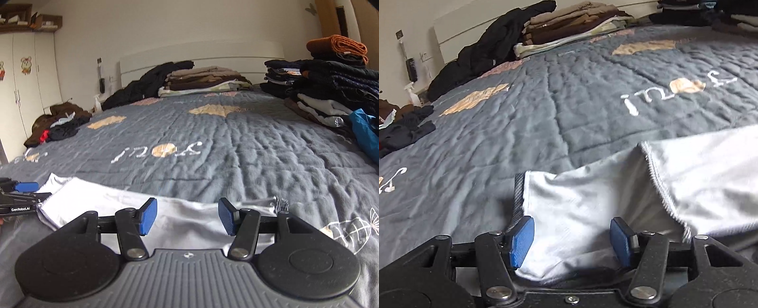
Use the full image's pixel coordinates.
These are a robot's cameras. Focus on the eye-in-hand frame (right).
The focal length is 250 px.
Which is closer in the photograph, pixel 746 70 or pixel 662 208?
pixel 662 208

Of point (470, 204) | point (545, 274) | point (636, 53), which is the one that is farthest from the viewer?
point (636, 53)

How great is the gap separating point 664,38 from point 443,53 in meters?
1.489

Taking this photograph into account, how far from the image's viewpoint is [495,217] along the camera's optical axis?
19.7 centimetres

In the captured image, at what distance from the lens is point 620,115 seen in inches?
11.76

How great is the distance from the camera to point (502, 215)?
0.197m

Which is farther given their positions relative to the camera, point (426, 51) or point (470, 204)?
point (426, 51)

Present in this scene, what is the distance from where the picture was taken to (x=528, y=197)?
0.185 metres

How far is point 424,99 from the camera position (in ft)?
4.996

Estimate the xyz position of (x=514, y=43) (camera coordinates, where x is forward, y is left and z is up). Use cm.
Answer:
(118.9, 28.5, 58.0)

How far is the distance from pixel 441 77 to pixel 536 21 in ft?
2.011

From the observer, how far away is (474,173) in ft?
0.884

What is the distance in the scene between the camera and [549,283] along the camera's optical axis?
0.125 metres

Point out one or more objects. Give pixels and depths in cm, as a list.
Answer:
- bed [565,103]: 38.6 cm
- pale garment [714,169]: 14.8 cm

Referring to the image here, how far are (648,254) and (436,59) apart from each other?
196.3cm

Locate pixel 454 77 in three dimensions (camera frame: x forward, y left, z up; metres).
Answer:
(1.192, 0.619, 0.415)

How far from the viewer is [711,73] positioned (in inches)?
13.86

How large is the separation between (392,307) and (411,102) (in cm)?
179.1
